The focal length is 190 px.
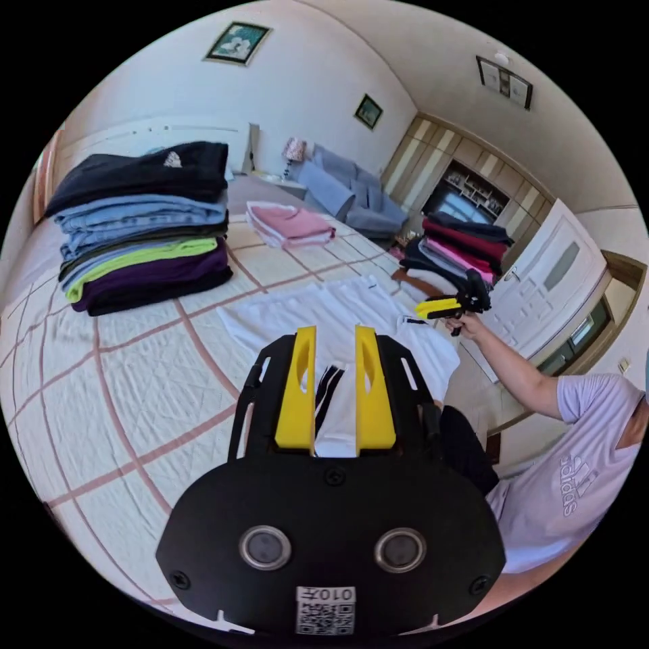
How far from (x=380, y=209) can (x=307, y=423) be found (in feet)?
11.303

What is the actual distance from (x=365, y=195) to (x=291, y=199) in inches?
76.67

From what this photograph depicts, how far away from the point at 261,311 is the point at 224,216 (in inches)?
7.76

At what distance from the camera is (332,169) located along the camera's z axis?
174.3 cm

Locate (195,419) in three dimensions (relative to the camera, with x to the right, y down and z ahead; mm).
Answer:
(-176, 118, 199)

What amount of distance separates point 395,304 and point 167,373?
1.997ft

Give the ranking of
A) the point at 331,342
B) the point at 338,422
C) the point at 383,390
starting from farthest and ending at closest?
the point at 331,342
the point at 338,422
the point at 383,390

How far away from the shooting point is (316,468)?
0.048m

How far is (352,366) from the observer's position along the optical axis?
14.06 inches

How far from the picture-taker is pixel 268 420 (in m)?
0.067

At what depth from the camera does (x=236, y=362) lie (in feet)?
0.912

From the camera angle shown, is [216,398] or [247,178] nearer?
[216,398]

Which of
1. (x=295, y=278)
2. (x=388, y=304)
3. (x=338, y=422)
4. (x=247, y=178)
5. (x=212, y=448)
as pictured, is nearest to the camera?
(x=212, y=448)

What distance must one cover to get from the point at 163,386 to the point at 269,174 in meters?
2.127

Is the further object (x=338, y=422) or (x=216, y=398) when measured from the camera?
(x=338, y=422)

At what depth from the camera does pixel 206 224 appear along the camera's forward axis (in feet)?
0.906

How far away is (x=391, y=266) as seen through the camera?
0.818 m

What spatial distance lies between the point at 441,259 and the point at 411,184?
3.352 metres

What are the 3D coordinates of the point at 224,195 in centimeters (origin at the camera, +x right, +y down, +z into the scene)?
(-18.0, -23.7, 25.2)

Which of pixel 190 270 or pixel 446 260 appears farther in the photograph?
pixel 446 260

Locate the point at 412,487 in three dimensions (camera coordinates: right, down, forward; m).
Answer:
(0.025, 0.046, 0.041)

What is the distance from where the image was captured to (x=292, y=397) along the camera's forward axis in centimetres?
7.7

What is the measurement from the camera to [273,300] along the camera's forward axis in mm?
396
